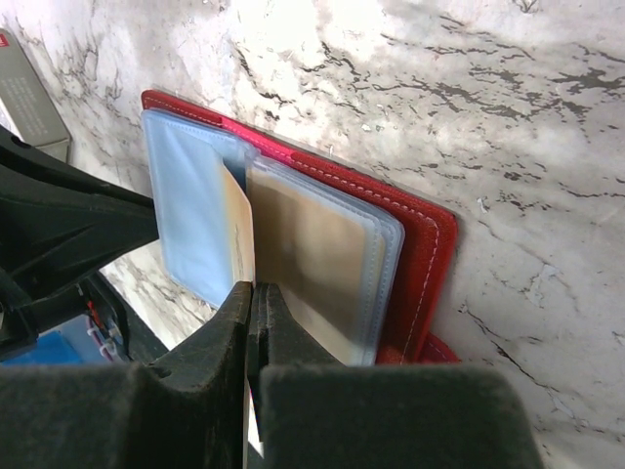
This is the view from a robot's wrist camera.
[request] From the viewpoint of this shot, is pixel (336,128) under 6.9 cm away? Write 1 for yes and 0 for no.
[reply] 0
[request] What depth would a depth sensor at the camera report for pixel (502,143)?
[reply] approx. 9.8 cm
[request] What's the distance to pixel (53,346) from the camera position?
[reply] approx. 60.5 cm
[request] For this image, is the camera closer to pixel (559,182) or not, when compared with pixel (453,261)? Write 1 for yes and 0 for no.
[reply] 1
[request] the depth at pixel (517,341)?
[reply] approx. 11.4 cm
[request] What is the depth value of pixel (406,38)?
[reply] approx. 10.4 cm
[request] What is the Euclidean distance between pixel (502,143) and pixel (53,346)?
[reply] approx. 69.4 cm
